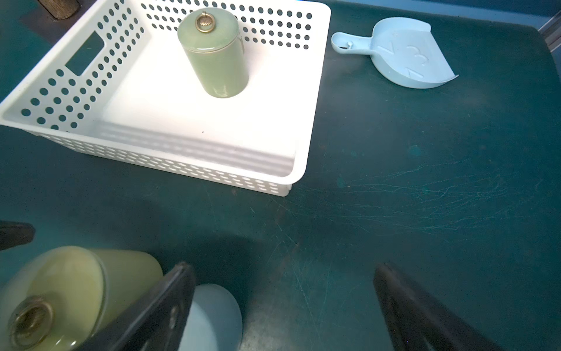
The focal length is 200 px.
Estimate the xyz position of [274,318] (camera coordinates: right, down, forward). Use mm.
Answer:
(-6, 151, 211)

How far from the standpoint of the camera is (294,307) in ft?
0.705

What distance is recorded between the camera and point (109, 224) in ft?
0.812

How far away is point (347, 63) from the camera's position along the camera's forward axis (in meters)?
0.356

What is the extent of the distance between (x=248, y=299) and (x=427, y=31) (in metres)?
0.517

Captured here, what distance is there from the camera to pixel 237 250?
0.237m

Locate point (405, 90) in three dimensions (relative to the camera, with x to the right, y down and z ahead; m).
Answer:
(0.213, -0.122, 0.333)

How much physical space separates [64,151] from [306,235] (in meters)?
0.364

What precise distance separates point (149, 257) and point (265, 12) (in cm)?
34.9

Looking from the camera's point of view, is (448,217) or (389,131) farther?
(389,131)

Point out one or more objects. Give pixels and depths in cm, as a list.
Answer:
- scratched dark teal mat (425,182): 27.1 cm

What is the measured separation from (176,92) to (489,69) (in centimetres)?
55.6

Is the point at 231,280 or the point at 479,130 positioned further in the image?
the point at 479,130

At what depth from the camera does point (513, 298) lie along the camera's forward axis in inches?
8.61

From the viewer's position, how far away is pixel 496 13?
1.270 feet

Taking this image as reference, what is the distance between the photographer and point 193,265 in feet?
0.755

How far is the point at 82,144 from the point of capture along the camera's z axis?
22.8 cm

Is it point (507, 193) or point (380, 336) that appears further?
point (507, 193)
